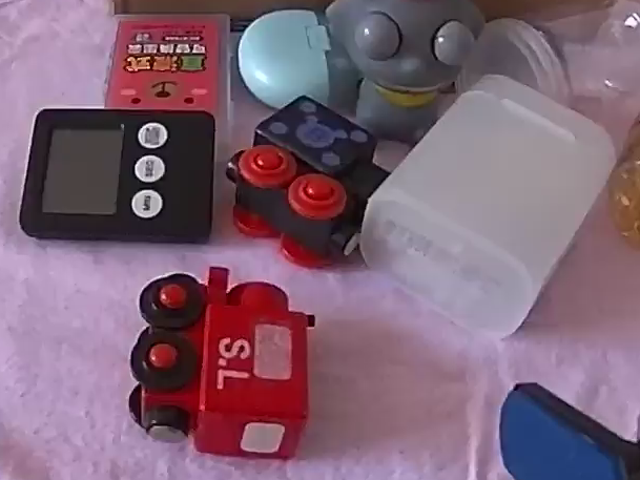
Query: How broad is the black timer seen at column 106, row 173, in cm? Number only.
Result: 7.0
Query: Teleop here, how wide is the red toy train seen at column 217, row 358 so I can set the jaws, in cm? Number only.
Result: 4.9
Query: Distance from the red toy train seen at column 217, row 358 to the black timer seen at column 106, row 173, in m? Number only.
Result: 0.096
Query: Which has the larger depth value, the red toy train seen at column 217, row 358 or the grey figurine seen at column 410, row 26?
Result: grey figurine
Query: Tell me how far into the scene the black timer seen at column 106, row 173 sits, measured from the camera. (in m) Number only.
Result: 0.280
